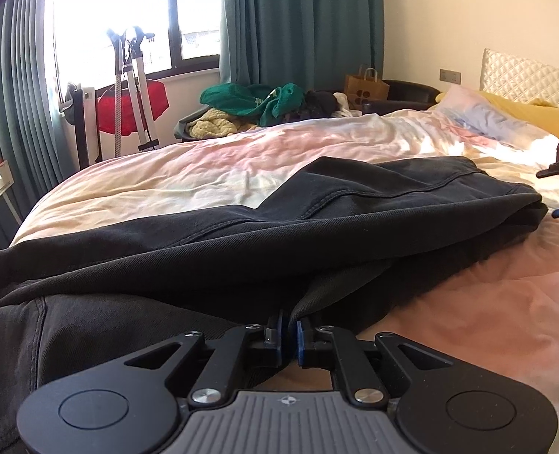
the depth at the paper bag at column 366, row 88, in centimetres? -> 167.9cm
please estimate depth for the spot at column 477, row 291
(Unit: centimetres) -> 21.4cm
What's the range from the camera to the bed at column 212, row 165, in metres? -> 0.525m
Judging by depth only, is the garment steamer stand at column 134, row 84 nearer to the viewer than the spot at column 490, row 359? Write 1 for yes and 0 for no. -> 0
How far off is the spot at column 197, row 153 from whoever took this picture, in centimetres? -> 56.8cm
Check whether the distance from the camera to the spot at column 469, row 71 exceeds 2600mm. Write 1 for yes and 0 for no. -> 0
